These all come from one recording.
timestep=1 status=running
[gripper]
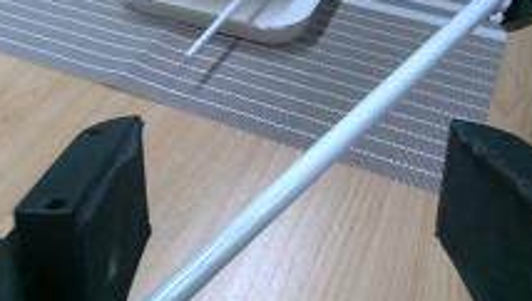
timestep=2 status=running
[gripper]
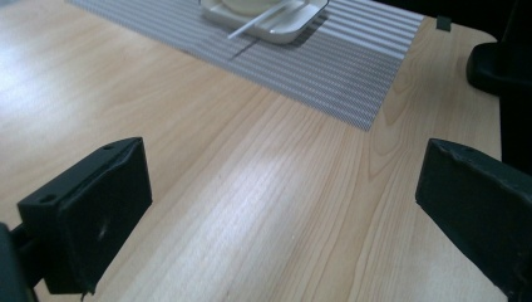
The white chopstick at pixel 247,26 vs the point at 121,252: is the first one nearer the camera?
No

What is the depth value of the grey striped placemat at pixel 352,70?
Looks like 319 millimeters.

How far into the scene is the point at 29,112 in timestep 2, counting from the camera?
It's about 241 millimeters away.

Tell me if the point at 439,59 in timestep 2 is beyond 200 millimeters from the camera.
Yes

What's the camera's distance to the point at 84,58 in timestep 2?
Roughly 297 millimeters from the viewpoint.

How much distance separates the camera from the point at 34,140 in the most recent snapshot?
Roughly 223 millimeters.

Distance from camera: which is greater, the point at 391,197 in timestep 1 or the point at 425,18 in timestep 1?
It would be the point at 425,18 in timestep 1.

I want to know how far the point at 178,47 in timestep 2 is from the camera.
322 millimeters.

